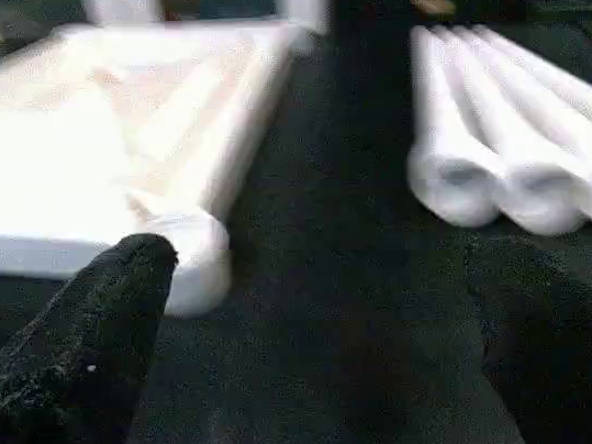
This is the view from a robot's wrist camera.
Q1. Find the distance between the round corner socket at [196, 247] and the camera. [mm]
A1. ~264mm

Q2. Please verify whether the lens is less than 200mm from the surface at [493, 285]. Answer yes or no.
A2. yes

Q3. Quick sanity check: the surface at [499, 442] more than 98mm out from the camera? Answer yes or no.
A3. yes

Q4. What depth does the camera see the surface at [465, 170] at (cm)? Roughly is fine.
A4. ~31cm

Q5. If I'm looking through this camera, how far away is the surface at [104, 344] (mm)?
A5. ~68mm

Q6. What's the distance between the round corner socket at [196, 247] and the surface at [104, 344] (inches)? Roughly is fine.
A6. ~8in

